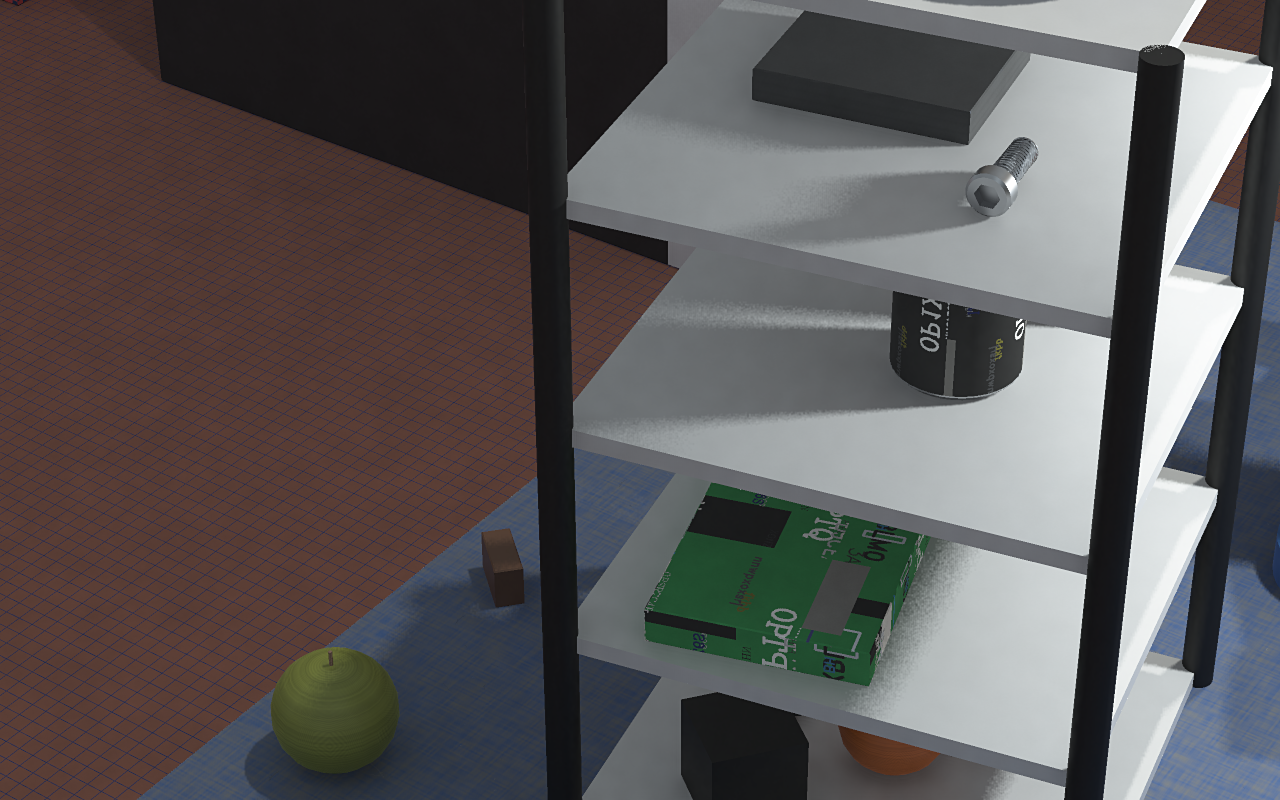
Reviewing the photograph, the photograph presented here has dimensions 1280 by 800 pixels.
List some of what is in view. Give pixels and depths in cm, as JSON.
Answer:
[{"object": "box", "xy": [886, 76], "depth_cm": 158.2}]

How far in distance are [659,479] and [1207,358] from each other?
0.525m

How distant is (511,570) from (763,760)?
280mm

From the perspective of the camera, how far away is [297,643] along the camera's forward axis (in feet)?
9.592

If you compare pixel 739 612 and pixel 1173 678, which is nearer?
pixel 739 612

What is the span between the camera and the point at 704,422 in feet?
5.261

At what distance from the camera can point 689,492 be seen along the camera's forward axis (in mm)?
1795

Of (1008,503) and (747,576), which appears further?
(747,576)

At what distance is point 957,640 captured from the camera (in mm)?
1676

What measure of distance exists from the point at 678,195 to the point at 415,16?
208.2cm

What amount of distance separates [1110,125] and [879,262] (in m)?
0.191

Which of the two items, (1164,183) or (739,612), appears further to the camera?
(739,612)

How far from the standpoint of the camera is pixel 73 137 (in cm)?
376.9

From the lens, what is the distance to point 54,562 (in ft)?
9.956

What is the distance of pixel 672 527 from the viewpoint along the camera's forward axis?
5.794 ft

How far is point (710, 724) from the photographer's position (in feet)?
5.732

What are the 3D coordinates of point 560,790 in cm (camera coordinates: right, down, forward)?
(-4.7, 23.1, 173.8)

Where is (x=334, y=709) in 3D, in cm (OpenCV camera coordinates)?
(-18.4, 18.7, 177.5)
